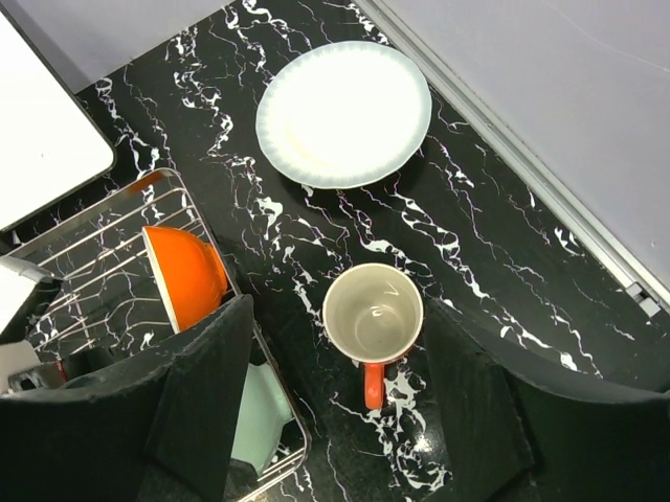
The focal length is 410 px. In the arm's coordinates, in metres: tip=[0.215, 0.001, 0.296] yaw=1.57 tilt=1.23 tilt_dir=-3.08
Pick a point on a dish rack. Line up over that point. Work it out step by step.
Dish rack: at (108, 305)
Spot straight below the gripper: (379, 362)
Offset right in the picture ≈ -0.330 m
Offset up in the picture ≈ 0.082 m
Picture right, in the arm's axes = (cos(yaw), sin(yaw)) = (cos(1.57), sin(1.57)) = (0.001, 1.000)
Picture up, in the arm's axes = (-sin(yaw), cos(yaw)) = (-1.000, 0.001)
Move = offset right × picture right + offset up × picture up = -0.330 × (0.001, 1.000) + 0.082 × (-1.000, 0.001) = (-0.082, -0.330) m
Goal = tip + move = (0.215, 0.001) + (-0.082, -0.330) = (0.133, -0.329) m
Distance to move = √((-0.082)² + (-0.330)²) = 0.340 m
Lined up before moving (within 0.02 m)? 0.340 ≥ 0.02, so no
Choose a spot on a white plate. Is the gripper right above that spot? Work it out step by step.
White plate: at (342, 117)
Spot straight below the gripper: (379, 362)
Offset right in the picture ≈ -0.041 m
Offset up in the picture ≈ 0.305 m
Picture right, in the arm's axes = (cos(yaw), sin(yaw)) = (cos(1.57), sin(1.57)) = (0.001, 1.000)
Picture up, in the arm's axes = (-sin(yaw), cos(yaw)) = (-1.000, 0.001)
Move = offset right × picture right + offset up × picture up = -0.041 × (0.001, 1.000) + 0.305 × (-1.000, 0.001) = (-0.305, -0.041) m
Goal = tip + move = (0.215, 0.001) + (-0.305, -0.041) = (-0.090, -0.040) m
Distance to move = √((-0.305)² + (-0.041)²) = 0.308 m
Lined up (within 0.02 m)? 0.308 ≥ 0.02, so no
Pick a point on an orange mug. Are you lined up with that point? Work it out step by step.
Orange mug: at (373, 305)
Spot straight below the gripper: (379, 362)
Offset right in the picture ≈ -0.007 m
Offset up in the picture ≈ 0.055 m
Picture right, in the arm's axes = (cos(yaw), sin(yaw)) = (cos(1.57), sin(1.57)) = (0.001, 1.000)
Picture up, in the arm's axes = (-sin(yaw), cos(yaw)) = (-1.000, 0.001)
Move = offset right × picture right + offset up × picture up = -0.007 × (0.001, 1.000) + 0.055 × (-1.000, 0.001) = (-0.055, -0.007) m
Goal = tip + move = (0.215, 0.001) + (-0.055, -0.007) = (0.160, -0.006) m
Distance to move = √((-0.055)² + (-0.007)²) = 0.055 m
Lined up (within 0.02 m)? 0.055 ≥ 0.02, so no
